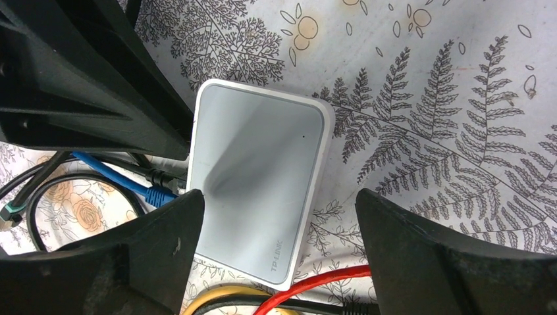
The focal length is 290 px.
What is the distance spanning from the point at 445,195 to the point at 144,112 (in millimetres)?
150

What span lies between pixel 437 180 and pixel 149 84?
0.152 metres

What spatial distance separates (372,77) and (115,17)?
0.123 m

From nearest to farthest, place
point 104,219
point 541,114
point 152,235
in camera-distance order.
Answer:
1. point 152,235
2. point 541,114
3. point 104,219

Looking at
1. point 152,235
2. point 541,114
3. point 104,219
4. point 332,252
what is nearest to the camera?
point 152,235

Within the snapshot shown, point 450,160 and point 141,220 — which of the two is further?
point 450,160

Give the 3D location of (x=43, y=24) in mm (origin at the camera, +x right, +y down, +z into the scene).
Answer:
(-80, -45, 98)

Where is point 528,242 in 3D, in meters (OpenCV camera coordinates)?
(0.118, 0.040, 0.131)

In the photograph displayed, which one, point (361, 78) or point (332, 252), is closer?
point (361, 78)

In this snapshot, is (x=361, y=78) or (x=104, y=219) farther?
(x=104, y=219)

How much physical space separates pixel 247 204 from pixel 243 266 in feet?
0.120

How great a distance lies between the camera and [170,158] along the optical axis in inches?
6.22

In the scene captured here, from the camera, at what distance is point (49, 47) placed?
100 millimetres

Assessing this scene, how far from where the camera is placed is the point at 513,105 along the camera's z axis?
12.2 cm

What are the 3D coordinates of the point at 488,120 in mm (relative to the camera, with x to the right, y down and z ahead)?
(95, -17, 126)

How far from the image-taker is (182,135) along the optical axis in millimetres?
164

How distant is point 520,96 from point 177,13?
6.99 inches

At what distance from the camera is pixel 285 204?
14.2cm

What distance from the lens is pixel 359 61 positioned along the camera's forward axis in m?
0.139

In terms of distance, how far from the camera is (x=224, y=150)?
14.8 cm

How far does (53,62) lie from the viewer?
114 mm

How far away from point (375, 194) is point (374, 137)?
0.031 m

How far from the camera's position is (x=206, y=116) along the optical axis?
0.485 feet
